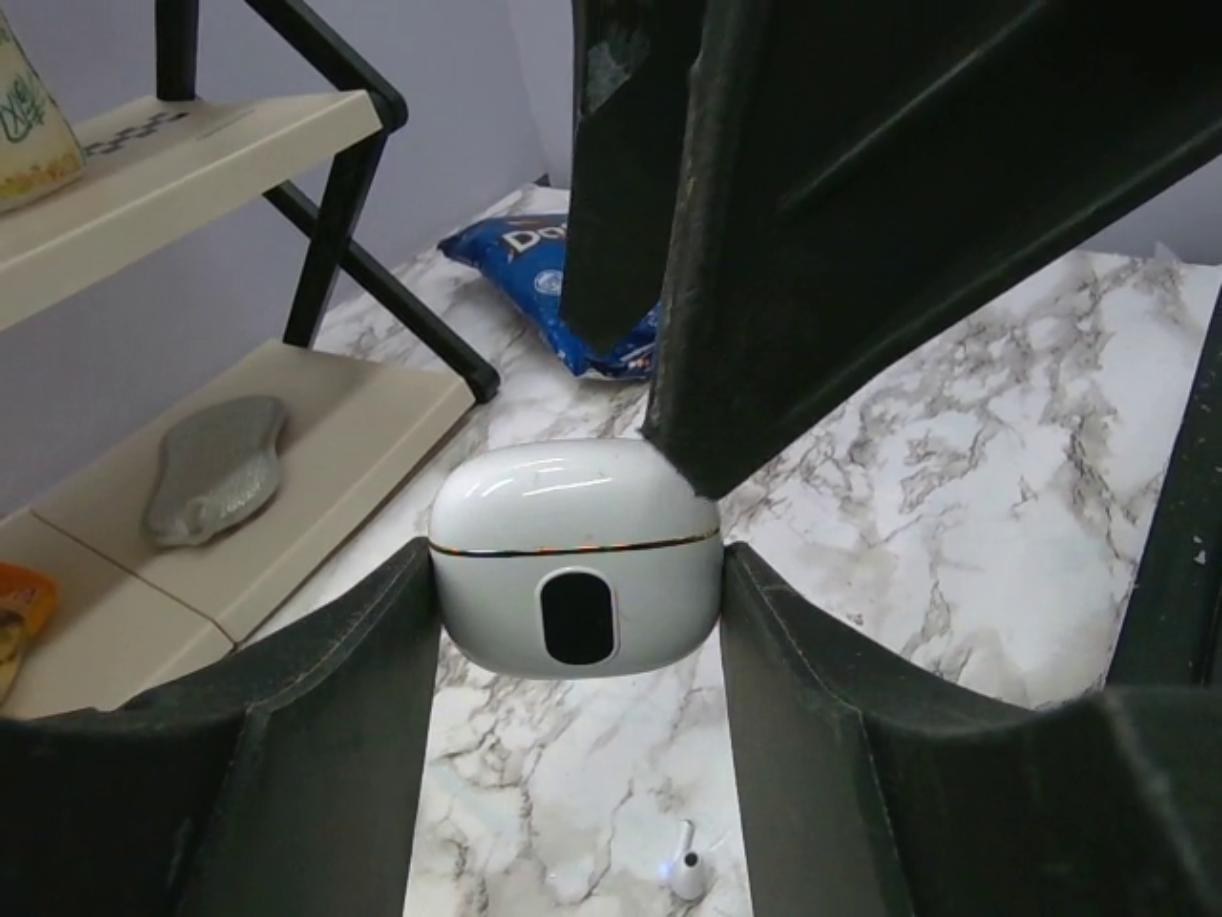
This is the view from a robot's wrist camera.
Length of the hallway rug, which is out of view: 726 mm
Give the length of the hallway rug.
726 mm
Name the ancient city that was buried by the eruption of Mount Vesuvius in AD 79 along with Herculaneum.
Pompeii
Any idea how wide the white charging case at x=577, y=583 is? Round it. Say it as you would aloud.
Five centimetres
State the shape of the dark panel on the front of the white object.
A rounded, upright oval
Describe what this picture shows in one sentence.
Dark gripper jaws hold a glossy white earbud case above a white marble-patterned surface, with a cream shelf on the left and a blue snack bag in the background.
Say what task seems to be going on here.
A gripper seems to be picking up or moving a small white case.
